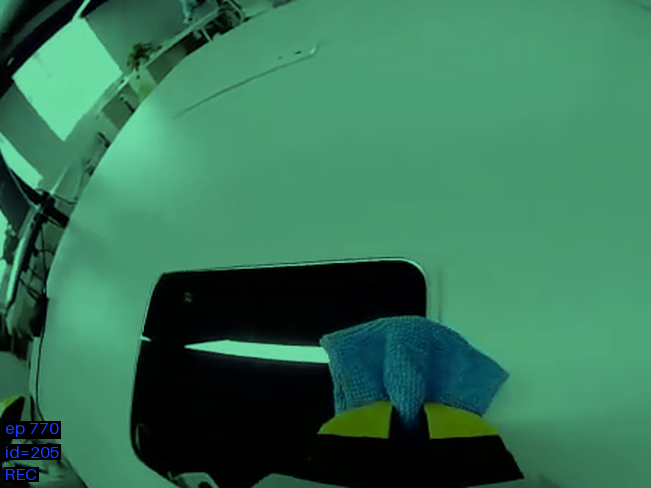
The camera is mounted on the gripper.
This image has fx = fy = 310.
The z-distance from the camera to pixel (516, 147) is 6.8 in.
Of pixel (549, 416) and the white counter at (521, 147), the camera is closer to pixel (549, 416).
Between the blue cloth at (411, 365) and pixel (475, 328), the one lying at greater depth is pixel (475, 328).
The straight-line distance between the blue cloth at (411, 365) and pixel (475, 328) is 1.9 in.
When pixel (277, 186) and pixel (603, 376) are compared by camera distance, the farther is pixel (277, 186).
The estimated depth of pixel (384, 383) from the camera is 4.2 in.
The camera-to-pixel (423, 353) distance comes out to 4.2 in.
